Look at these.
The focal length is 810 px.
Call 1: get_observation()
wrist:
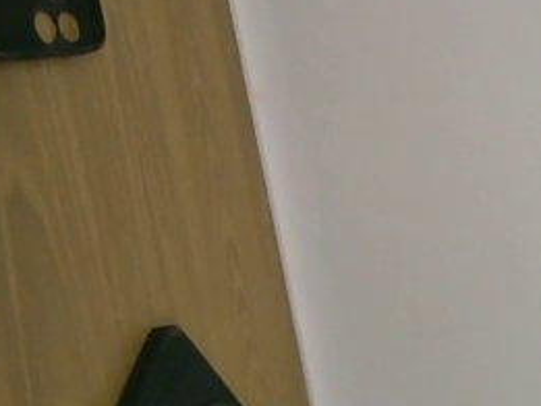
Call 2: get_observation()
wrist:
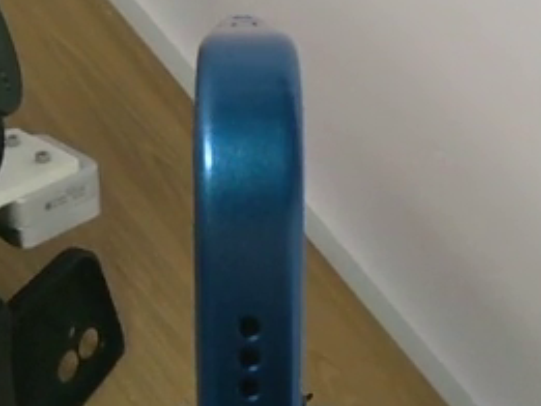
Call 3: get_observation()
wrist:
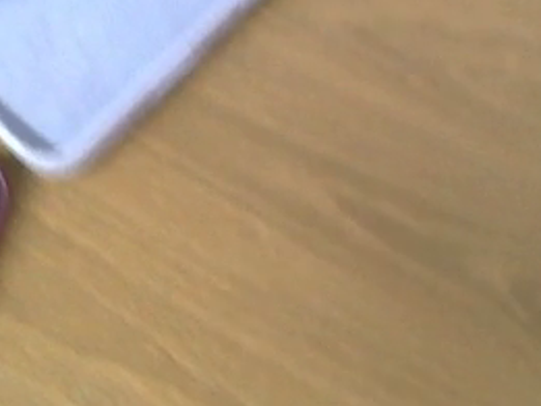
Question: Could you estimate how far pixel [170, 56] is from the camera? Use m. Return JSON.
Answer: {"result_m": 0.269}

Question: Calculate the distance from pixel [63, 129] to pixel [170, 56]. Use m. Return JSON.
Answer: {"result_m": 0.043}

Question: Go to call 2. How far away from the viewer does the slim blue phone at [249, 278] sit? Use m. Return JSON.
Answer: {"result_m": 0.065}

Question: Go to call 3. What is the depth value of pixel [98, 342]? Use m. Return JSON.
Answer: {"result_m": 0.243}

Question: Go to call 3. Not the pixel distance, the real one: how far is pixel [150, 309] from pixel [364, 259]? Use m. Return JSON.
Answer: {"result_m": 0.067}

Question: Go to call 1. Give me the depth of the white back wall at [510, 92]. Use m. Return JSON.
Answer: {"result_m": 0.500}

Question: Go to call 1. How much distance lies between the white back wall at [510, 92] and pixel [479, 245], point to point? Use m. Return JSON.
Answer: {"result_m": 0.100}

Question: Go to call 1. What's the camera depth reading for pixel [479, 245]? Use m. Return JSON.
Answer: {"result_m": 0.528}

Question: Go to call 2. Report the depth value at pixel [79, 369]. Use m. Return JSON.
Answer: {"result_m": 0.408}

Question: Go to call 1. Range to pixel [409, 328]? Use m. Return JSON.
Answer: {"result_m": 0.563}

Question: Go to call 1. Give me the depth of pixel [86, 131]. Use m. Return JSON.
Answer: {"result_m": 0.411}

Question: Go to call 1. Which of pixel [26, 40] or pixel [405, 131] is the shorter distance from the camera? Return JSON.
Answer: {"result": "pixel [26, 40]"}

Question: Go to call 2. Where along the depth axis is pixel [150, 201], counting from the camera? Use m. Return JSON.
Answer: {"result_m": 0.504}

